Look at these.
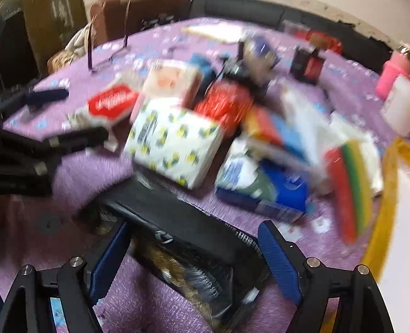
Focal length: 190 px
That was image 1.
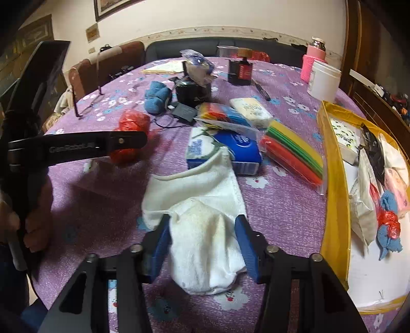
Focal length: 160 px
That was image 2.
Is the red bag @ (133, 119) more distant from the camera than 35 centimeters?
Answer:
No.
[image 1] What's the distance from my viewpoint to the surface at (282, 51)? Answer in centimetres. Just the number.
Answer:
39.8
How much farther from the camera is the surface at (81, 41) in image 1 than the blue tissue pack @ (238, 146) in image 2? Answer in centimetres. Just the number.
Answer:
92.6
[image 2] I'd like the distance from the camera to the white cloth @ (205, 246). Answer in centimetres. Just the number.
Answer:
9.5
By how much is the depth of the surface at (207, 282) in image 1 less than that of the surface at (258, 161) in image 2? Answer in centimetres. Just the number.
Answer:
4.4
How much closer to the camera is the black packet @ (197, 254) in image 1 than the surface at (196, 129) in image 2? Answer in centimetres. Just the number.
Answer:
6.8
